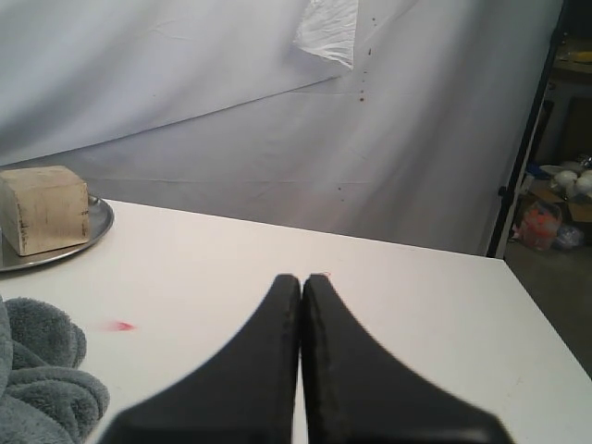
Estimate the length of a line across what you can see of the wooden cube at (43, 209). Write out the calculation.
Real span ≈ 10.4 cm
Endpoints: (42, 168), (45, 251)
Span in the image = sqrt((45 - 42)^2 + (251 - 168)^2) = 83 px
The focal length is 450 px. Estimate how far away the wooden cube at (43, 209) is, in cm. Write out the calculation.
Depth = focal length * real span / span in the image = 450 * 10.4 / 83 = 56.4 cm
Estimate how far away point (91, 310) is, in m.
0.465
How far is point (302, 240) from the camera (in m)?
0.670
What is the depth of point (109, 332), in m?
0.439
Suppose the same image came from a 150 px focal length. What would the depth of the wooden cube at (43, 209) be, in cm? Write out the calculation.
Depth = focal length * real span / span in the image = 150 * 10.4 / 83 = 18.8 cm
